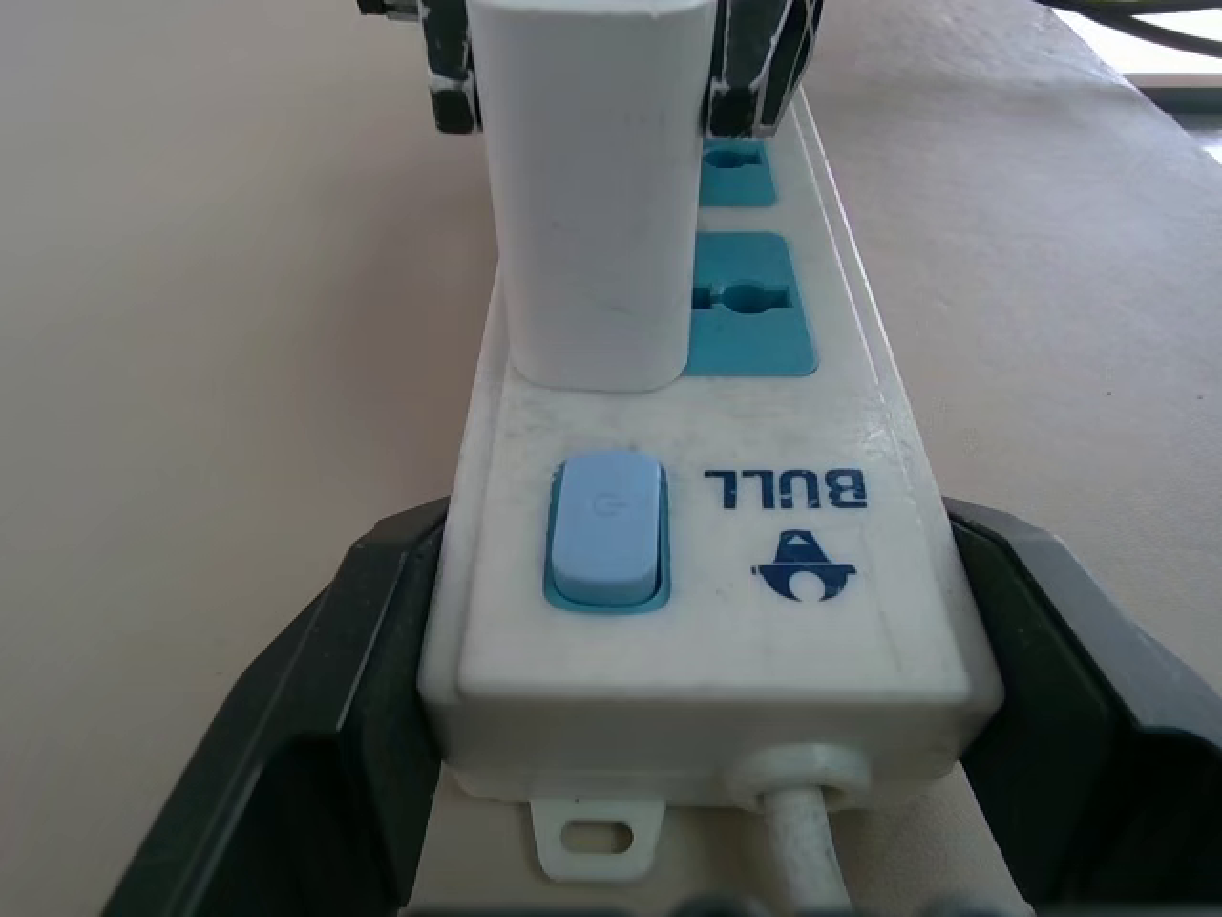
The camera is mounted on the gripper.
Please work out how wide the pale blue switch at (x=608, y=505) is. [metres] Around 0.01 m, I'd say.
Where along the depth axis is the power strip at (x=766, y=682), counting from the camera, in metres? Somewhere near 0.07 m.
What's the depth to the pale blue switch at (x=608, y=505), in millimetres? Around 83 mm.
